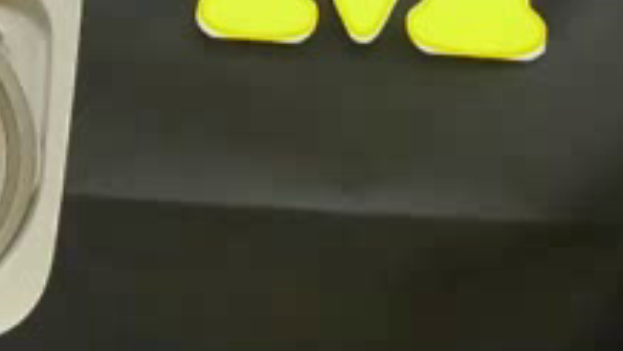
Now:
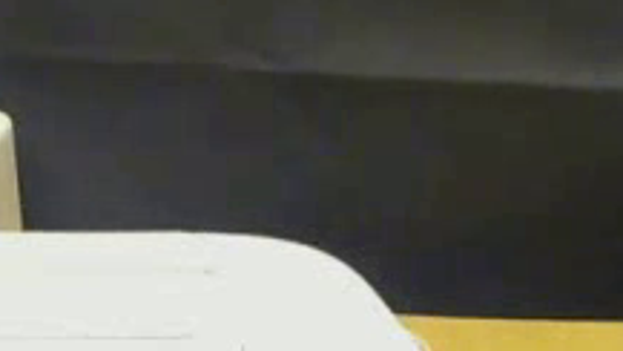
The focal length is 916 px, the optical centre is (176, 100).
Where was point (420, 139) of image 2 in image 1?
[184, 254]
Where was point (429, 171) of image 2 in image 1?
[193, 283]
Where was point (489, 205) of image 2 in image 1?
[250, 315]
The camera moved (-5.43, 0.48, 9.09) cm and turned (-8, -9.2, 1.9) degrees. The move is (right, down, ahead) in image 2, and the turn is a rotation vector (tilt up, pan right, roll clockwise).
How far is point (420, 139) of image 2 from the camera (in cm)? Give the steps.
Same point in image 1: (184, 254)
Lens distortion: too large to triangulate
Depth ~ 71.5 cm
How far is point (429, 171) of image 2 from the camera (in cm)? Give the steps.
Same point in image 1: (193, 283)
Lens distortion: too large to triangulate
Depth ~ 72.1 cm
